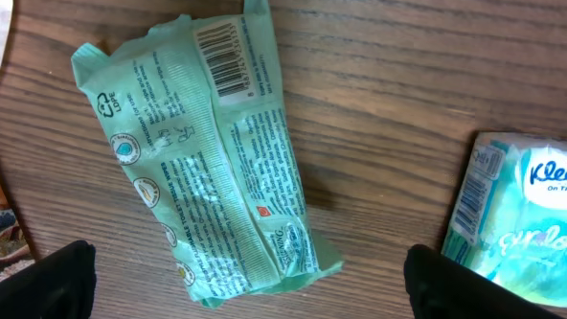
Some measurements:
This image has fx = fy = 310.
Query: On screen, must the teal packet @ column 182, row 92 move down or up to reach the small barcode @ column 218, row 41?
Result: up
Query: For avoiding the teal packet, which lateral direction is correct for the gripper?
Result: right
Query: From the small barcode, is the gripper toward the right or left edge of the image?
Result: right
